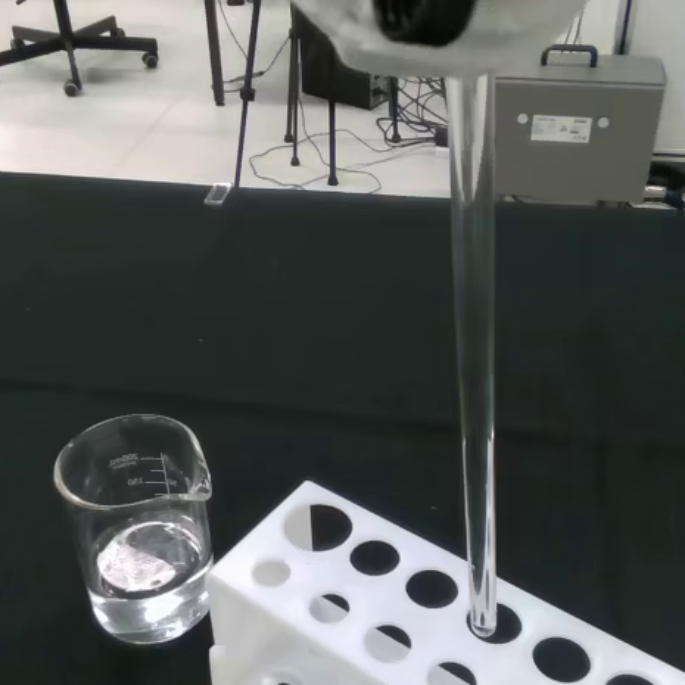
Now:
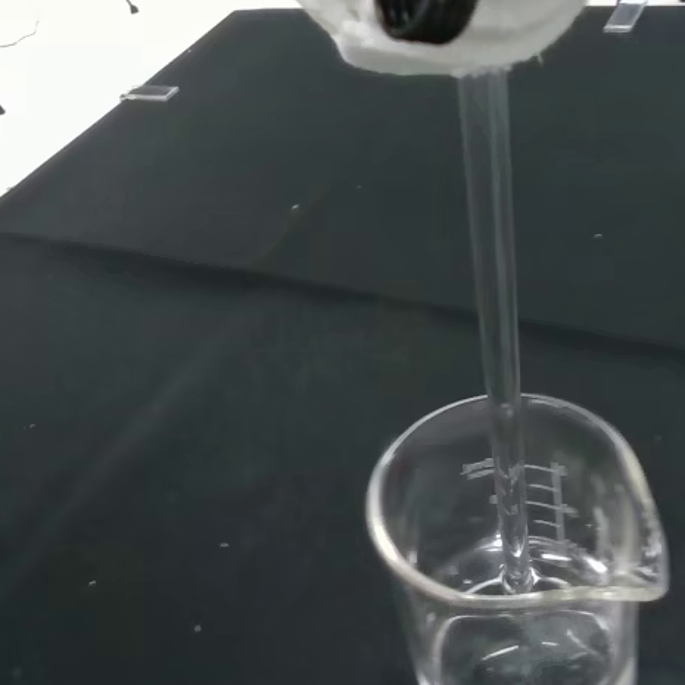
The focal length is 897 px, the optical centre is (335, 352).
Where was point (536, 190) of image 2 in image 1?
[160, 310]
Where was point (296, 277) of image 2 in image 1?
out of view
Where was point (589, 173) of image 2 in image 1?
[195, 299]
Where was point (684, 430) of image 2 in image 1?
[249, 450]
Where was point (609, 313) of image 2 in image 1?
[207, 386]
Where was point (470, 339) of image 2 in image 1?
[117, 408]
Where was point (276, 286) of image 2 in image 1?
out of view
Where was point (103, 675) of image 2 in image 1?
out of view
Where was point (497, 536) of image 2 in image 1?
hidden
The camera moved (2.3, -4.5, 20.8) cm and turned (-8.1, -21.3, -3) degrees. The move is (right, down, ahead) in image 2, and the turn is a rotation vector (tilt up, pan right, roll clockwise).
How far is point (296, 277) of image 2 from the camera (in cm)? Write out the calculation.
In image 1: out of view, so can't triangulate
Estimated depth ≈ 47.7 cm
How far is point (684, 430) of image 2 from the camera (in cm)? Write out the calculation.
In image 1: (249, 450)
Lens distortion: small
Without the rotation = (249, 450) rotated by (8.1, 21.3, 3) degrees = (587, 327)
Parallax in y = 327 - 430 = -103 px
Pixels from centre = 327 - 352 = -25 px
Depth = (focal length * move down - pixels from centre * move ahead) / parallax = (897 * (-4.5) - (-25) * 20.8) / (-103) = (-4036.5 - (-520)) / (-103) = -3516.5 / (-103) = 34.1 cm
